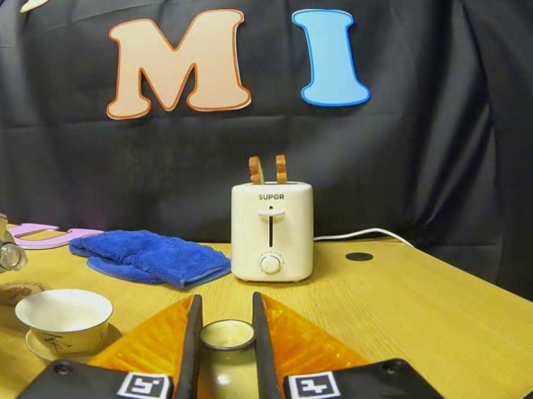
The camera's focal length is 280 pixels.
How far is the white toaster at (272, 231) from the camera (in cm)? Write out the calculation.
Physical size ≈ 12.4 cm
Opposite edges: (231, 231), (312, 231)
Size in the image = 312 - 231 = 81 px
Distance = focal length * physical size / size in the image = 280 * 12.4 / 81 = 42.9 cm
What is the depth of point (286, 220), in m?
0.401
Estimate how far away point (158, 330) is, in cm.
9.8
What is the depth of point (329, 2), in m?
0.636
